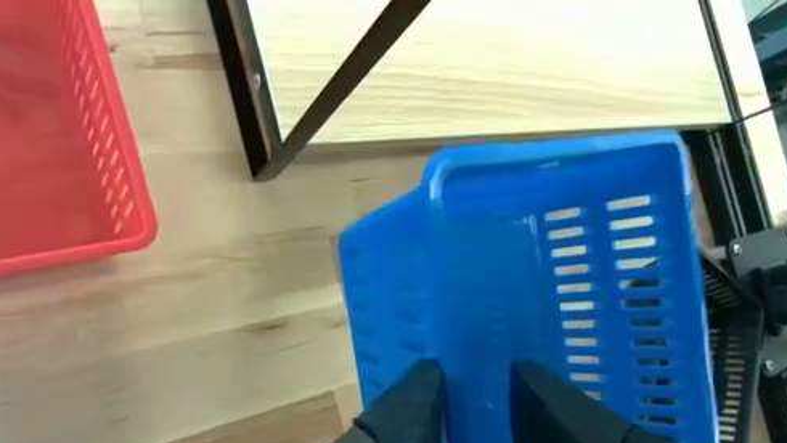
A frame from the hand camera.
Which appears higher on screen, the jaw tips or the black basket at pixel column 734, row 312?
the black basket at pixel column 734, row 312

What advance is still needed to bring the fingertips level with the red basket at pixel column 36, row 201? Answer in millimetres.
about 126 mm

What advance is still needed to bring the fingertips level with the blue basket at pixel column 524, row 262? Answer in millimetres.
about 52 mm

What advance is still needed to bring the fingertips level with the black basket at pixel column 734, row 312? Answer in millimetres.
about 306 mm

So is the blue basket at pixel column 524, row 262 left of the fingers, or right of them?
right

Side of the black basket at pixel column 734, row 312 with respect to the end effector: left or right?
right

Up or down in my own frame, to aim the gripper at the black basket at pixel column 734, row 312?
down

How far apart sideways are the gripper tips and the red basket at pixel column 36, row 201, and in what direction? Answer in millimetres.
left: 185 mm

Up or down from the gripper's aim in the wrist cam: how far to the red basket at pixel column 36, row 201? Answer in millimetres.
up: 17 mm

